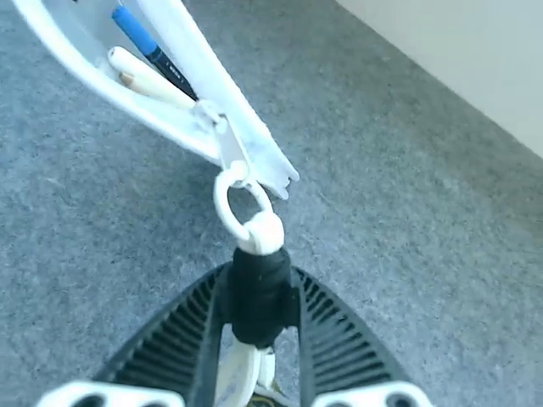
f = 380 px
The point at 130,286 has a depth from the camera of 24.6 centimeters.
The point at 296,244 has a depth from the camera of 28.4 centimeters.
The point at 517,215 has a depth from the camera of 34.9 centimeters.
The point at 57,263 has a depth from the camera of 24.3 centimeters.
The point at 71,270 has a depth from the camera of 24.3 centimeters.
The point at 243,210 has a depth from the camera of 29.0 centimeters.
